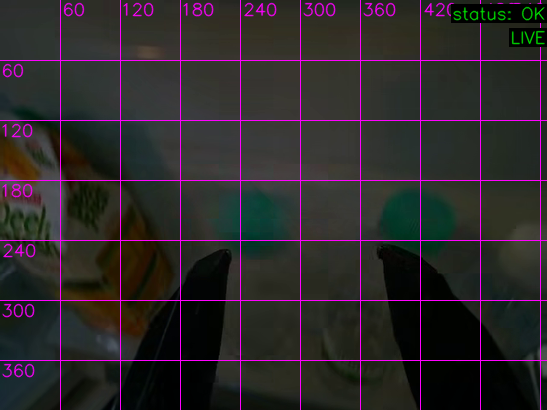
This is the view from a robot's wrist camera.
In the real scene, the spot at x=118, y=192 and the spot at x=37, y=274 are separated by 0.086 meters, point to point.
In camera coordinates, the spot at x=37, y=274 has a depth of 0.249 meters.
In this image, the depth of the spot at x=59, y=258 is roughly 0.225 meters.
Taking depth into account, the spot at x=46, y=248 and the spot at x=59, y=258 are 0.010 meters apart.
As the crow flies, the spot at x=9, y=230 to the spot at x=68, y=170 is 0.059 meters.
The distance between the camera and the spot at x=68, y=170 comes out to 0.211 meters.
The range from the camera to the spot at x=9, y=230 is 0.221 meters.
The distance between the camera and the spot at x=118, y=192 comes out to 0.243 meters.
